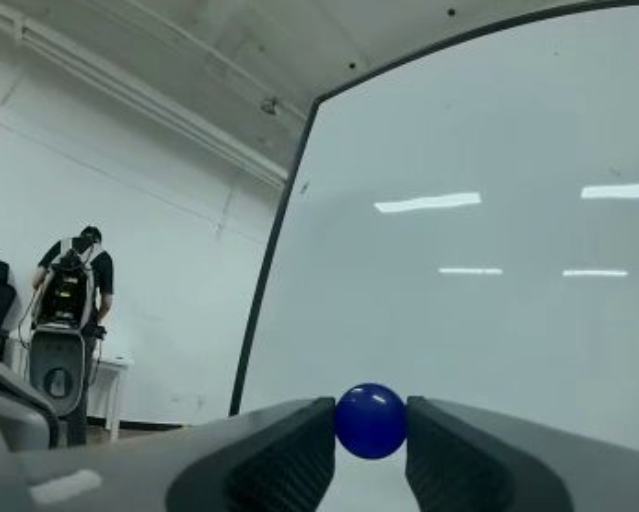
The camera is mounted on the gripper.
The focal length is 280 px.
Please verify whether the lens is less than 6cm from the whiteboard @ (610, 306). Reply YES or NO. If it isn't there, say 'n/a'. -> NO.
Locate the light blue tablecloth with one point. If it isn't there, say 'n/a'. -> n/a
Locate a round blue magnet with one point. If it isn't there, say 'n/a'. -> (371, 422)
